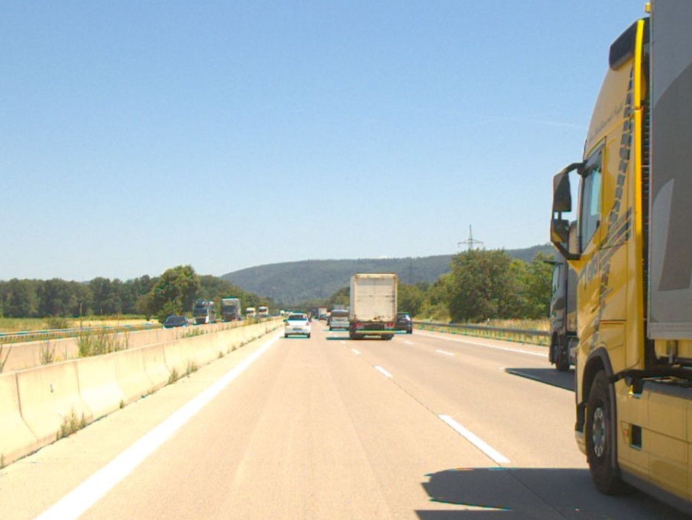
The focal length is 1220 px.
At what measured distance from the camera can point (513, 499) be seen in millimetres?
10099

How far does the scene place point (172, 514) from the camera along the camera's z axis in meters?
9.29

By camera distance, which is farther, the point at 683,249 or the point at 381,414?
the point at 381,414

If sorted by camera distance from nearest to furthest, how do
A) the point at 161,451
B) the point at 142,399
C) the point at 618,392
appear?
the point at 618,392
the point at 161,451
the point at 142,399

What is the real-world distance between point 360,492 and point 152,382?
13.8m

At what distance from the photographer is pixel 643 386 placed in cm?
963

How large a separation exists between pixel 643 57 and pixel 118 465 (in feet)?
20.5

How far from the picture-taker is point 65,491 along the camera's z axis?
10386mm

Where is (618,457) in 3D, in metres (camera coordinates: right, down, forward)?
(2.30, 1.59, 10.30)

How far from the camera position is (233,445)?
46.3 feet

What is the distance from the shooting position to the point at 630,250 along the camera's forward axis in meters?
9.99

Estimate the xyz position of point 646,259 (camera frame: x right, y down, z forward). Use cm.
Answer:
(232, -1, 949)

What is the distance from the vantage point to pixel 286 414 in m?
18.7

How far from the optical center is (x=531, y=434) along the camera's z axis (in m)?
15.5

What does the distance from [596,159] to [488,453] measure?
161 inches

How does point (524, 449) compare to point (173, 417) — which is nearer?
point (524, 449)

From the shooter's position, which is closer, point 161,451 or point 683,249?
point 683,249

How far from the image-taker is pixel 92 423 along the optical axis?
54.6 ft

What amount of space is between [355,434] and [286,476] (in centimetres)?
395

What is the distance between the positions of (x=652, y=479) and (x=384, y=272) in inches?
2506

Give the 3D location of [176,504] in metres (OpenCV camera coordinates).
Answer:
(-1.36, 1.86, 9.75)

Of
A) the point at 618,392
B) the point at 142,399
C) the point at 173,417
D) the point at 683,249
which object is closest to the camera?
the point at 683,249

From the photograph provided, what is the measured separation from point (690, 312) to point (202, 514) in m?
3.90
